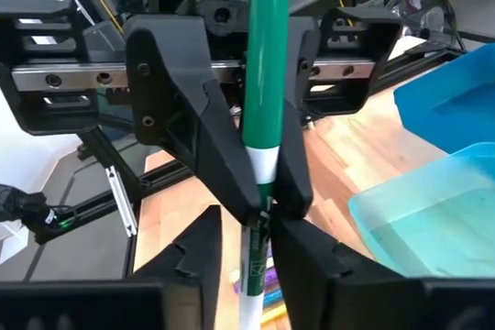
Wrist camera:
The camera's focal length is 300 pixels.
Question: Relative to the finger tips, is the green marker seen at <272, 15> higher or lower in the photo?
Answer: Higher

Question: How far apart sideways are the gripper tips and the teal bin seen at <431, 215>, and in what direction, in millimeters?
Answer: Right: 259 mm

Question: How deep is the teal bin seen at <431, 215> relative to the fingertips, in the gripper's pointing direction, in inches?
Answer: 9.2 in

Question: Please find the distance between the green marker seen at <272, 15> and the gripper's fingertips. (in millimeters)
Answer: 66 mm

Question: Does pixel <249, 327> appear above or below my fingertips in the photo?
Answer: Below

